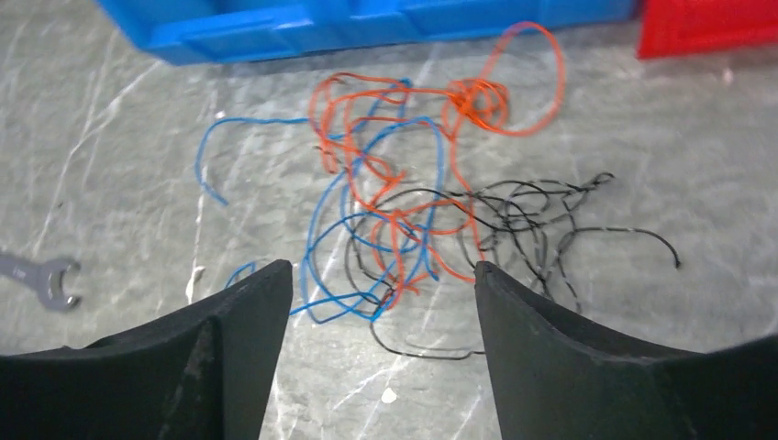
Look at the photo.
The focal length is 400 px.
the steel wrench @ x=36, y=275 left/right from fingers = left 33.1 cm
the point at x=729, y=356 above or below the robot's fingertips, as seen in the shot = below
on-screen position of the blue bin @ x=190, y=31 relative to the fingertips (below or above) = above
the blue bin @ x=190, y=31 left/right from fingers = left 12.7 cm
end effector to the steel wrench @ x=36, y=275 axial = 11.3 cm
